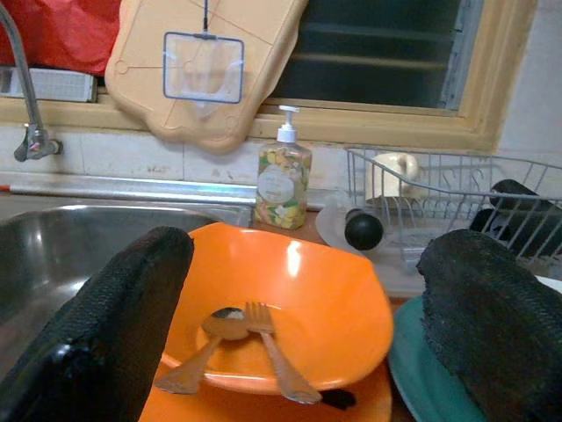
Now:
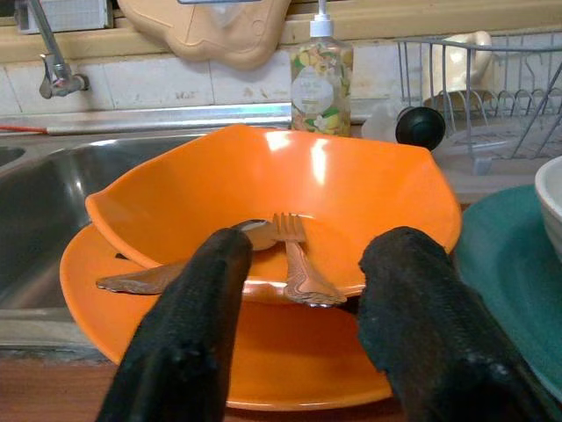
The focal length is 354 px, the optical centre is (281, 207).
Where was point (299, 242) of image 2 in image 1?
[270, 333]
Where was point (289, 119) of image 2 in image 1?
[252, 201]
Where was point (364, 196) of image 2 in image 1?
[322, 294]
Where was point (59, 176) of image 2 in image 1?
[21, 236]
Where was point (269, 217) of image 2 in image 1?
[241, 306]
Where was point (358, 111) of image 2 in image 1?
[313, 199]
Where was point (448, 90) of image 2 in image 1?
[385, 195]
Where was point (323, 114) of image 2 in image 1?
[284, 205]
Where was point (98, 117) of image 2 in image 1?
[67, 180]
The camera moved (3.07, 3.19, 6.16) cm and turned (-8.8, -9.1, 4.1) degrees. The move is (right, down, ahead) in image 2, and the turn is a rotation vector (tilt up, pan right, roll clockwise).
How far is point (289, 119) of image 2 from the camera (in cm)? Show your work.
Match in image 1: (252, 201)
Lens distortion: small
With the camera's turn undone = (252, 201) rotated by (8.8, 9.1, -4.1) degrees = (306, 146)
Disparity in y = 146 - 119 = 27 px
Pixels from centre = 146 - 207 = -61 px
Depth = (focal length * move down - pixels from centre * move ahead) / disparity = (354 * 3.19 - (-61) * 6.16) / 27 = (1129.26 - (-375.76)) / 27 = 1505.02 / 27 = 55.7 cm
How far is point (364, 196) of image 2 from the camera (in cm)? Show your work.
Match in image 1: (322, 294)
Lens distortion: small
With the camera's turn undone = (322, 294) rotated by (8.8, 9.1, -4.1) degrees = (383, 235)
Disparity in y = 235 - 196 = 39 px
Pixels from centre = 235 - 207 = 28 px
Depth = (focal length * move down - pixels from centre * move ahead) / disparity = (354 * 3.19 - 28 * 6.16) / 39 = (1129.26 - 172.48) / 39 = 956.78 / 39 = 24.5 cm
